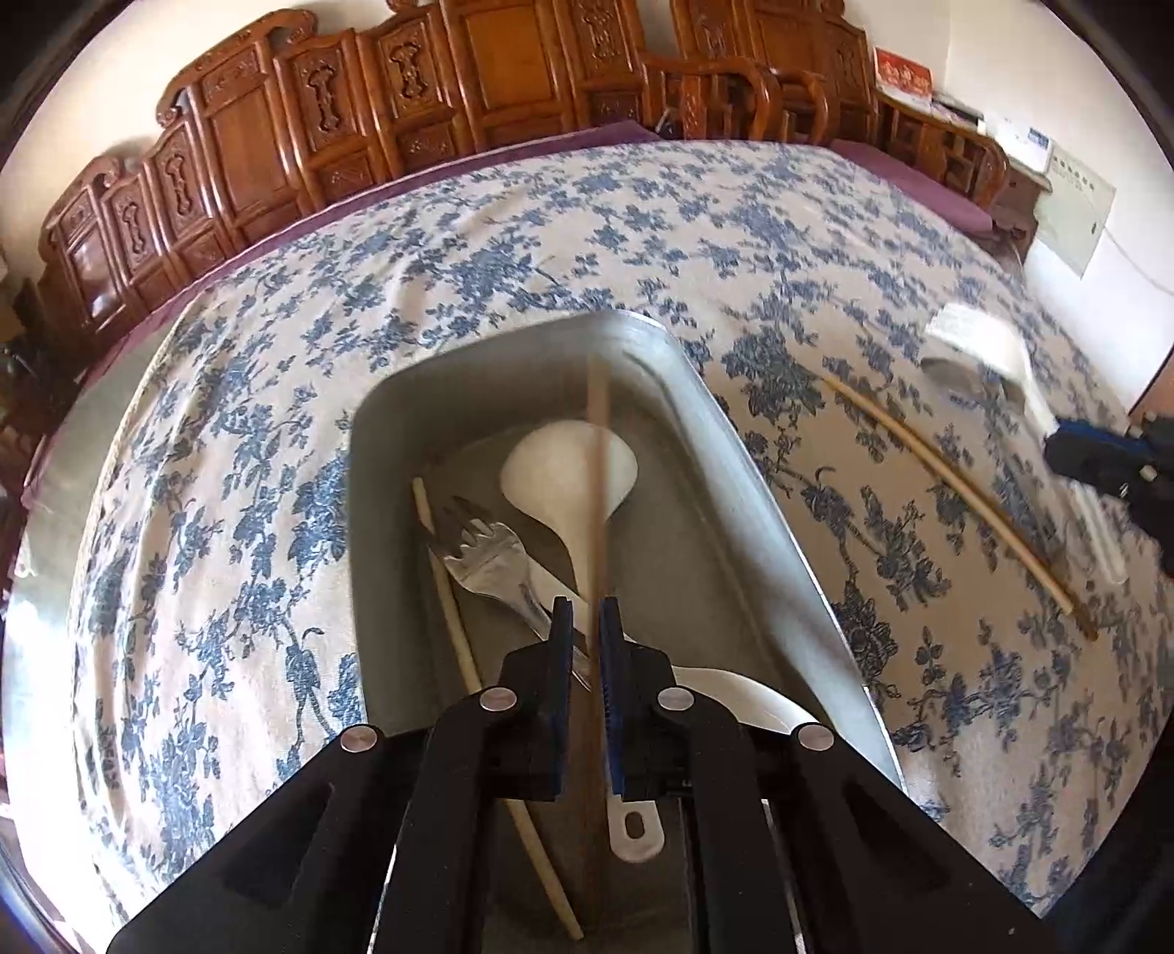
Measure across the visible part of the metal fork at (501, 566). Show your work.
Physical span ≈ 2.3 cm
Edge pixels: (483, 594), (519, 539)
Span in pixels = sqrt((519 - 483)^2 + (594 - 539)^2) = 66 px
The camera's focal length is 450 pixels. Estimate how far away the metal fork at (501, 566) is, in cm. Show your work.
Depth = focal length * physical span / span in pixels = 450 * 2.3 / 66 = 15.7 cm
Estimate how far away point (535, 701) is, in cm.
8.2
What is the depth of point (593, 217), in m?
0.327
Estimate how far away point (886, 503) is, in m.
0.172
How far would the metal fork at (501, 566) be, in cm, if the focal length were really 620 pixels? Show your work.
Depth = focal length * physical span / span in pixels = 620 * 2.3 / 66 = 21.6 cm
